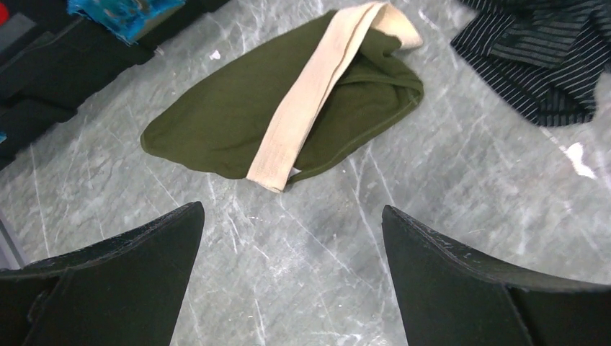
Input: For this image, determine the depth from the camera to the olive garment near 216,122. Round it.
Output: about 0.30 m
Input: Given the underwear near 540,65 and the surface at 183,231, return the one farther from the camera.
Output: the underwear near 540,65
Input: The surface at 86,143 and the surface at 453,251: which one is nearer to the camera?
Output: the surface at 453,251
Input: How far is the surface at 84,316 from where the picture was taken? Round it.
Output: about 0.07 m
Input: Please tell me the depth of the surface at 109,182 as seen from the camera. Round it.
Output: about 0.35 m
